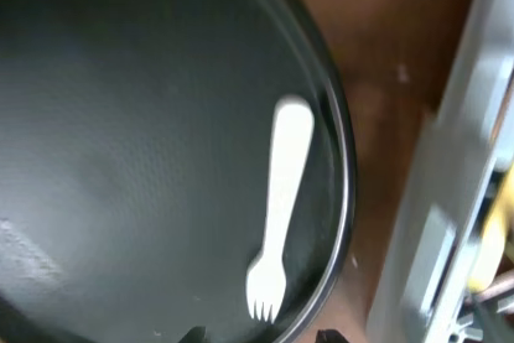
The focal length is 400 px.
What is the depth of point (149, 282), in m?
0.323
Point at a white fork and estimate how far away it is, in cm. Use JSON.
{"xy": [292, 128], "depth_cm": 25.8}
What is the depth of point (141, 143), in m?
0.288
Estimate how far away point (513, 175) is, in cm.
20.6
